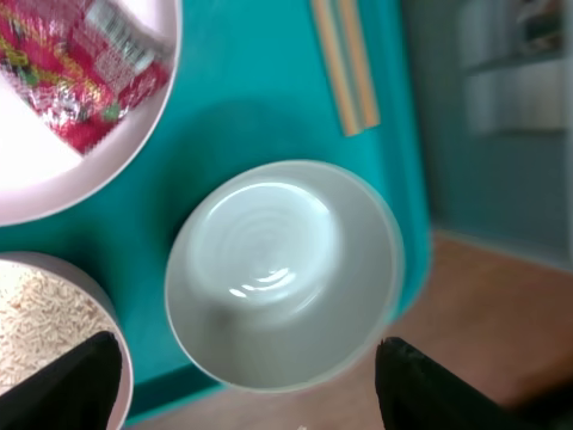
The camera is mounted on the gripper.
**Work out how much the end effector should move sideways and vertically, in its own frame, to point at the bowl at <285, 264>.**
Right 22 millimeters, down 58 millimeters.

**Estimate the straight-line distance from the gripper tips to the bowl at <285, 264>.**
142 millimeters.

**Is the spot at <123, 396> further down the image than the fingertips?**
Yes.

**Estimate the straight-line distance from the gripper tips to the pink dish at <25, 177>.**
156 millimeters.

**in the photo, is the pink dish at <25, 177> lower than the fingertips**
No.

